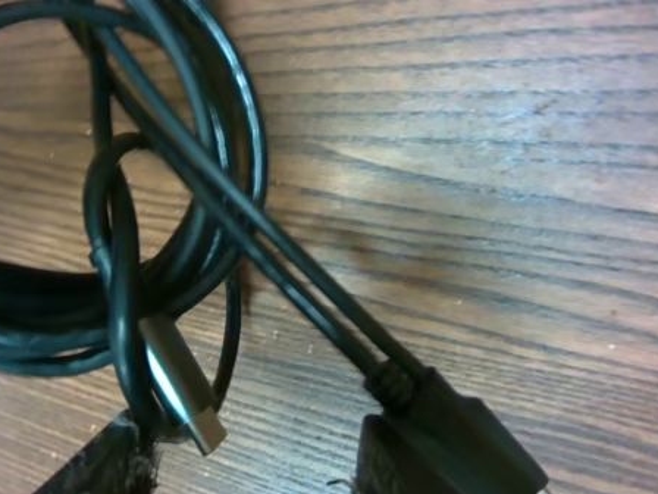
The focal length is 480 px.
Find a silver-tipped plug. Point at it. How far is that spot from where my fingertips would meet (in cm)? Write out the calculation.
Where the fingertips would meet: pixel (261, 437), depth ≈ 9.5 cm
Silver-tipped plug: pixel (182, 387), depth ≈ 8.5 cm
Ahead = object depth − fingertip depth = 8.5 − 9.5 = -1.0 cm
Right of the fingertips ≈ -1.4 cm
Down from the fingertips ≈ -1.3 cm
Straight-line distance = √(ahead² + right² + down²) = √((-1.0)² + (-1.4)² + (-1.3)²) = 2.2 cm
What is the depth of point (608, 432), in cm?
13.2
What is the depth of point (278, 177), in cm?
15.9
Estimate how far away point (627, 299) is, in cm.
12.9
